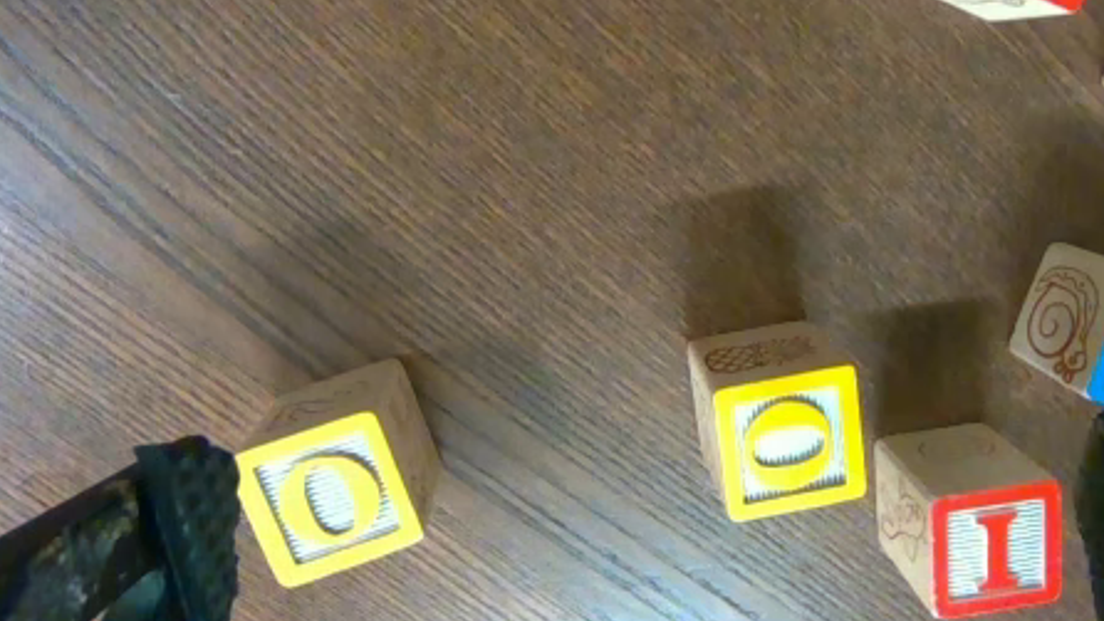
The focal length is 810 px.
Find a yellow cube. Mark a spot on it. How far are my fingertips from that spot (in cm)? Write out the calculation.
Where the fingertips would meet: at (622, 480), depth ≈ 9.5 cm
Yellow cube: at (771, 374), depth ≈ 16.7 cm
Ahead = object depth − fingertip depth = 16.7 − 9.5 = 7.2 cm
Right of the fingertips ≈ 3.0 cm
Down from the fingertips ≈ 0.3 cm
Distance = √(ahead² + right² + down²) = √(7.2² + 3.0² + 0.3²) = 7.8 cm
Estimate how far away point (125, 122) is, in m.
0.18
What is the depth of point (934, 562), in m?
0.17
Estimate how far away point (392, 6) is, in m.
0.18
